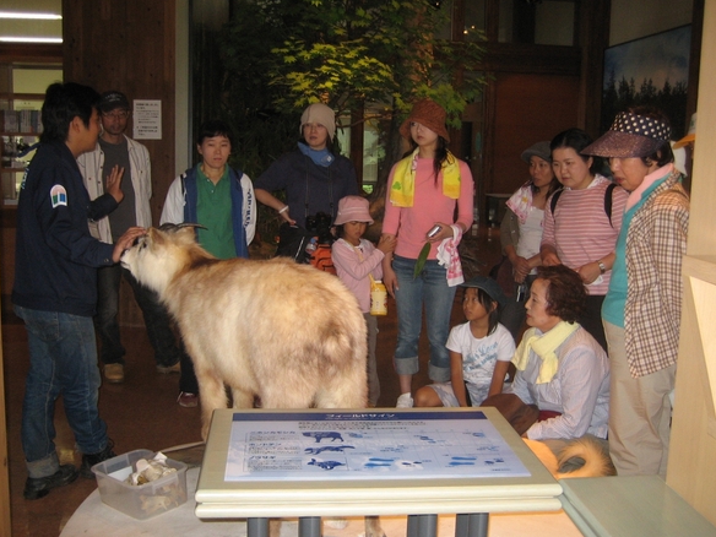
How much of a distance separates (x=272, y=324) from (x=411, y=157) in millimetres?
2208

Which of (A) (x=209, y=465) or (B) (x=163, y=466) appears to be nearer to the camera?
(A) (x=209, y=465)

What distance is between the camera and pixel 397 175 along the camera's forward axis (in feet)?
16.0

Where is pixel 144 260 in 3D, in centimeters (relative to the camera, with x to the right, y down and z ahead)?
(-115, -4, 381)

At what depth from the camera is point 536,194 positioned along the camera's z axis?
5.12 m

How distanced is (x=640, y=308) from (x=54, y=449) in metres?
3.14

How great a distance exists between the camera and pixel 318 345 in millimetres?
2932

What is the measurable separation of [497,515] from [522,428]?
89 centimetres

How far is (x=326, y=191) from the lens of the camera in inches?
198

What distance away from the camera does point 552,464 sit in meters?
3.54

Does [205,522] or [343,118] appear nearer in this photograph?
[205,522]

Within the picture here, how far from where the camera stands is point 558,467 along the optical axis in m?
3.53

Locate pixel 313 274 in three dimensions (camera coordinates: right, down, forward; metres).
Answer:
(-0.20, 0.02, 3.17)

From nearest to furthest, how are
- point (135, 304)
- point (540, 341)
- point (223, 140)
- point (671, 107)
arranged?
1. point (540, 341)
2. point (223, 140)
3. point (135, 304)
4. point (671, 107)

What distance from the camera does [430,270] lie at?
187 inches

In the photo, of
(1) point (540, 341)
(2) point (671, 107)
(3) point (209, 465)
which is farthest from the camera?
(2) point (671, 107)

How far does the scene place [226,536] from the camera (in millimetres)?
3148

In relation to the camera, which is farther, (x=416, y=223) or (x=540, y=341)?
(x=416, y=223)

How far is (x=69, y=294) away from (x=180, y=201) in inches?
51.3

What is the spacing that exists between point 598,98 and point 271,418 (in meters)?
14.9

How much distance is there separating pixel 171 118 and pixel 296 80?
1.89 m

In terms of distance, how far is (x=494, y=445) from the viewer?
193 cm

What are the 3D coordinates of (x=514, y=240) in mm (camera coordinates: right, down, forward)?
(1154, -204, 5233)
